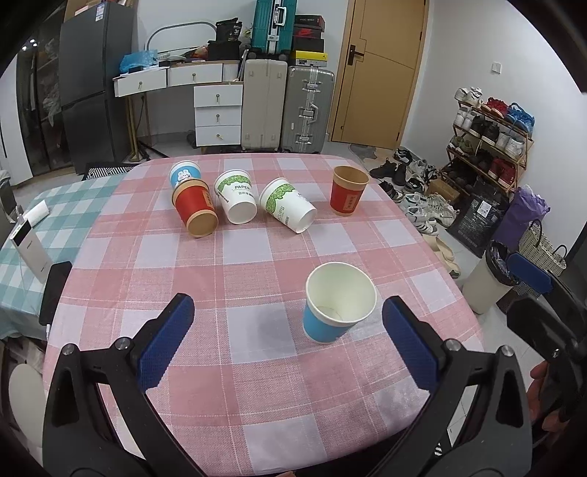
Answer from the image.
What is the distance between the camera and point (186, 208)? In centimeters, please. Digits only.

34.3

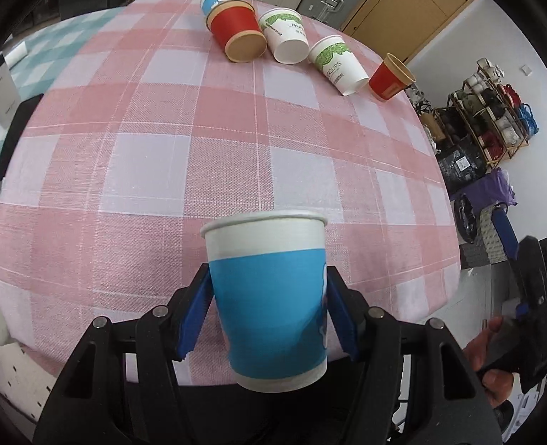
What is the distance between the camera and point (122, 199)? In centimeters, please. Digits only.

14.8

